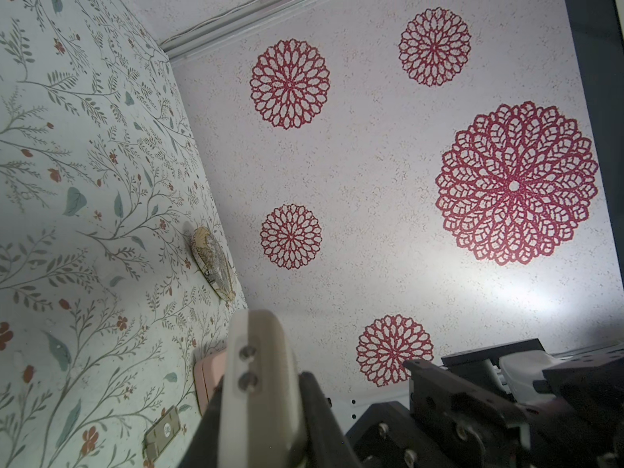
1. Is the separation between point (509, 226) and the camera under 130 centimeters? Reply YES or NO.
YES
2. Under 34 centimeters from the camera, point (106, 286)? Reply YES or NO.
YES
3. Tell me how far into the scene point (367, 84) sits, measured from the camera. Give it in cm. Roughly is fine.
71 centimeters
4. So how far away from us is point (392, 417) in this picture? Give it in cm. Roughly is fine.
17 centimeters
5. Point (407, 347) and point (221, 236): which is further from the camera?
Point (407, 347)
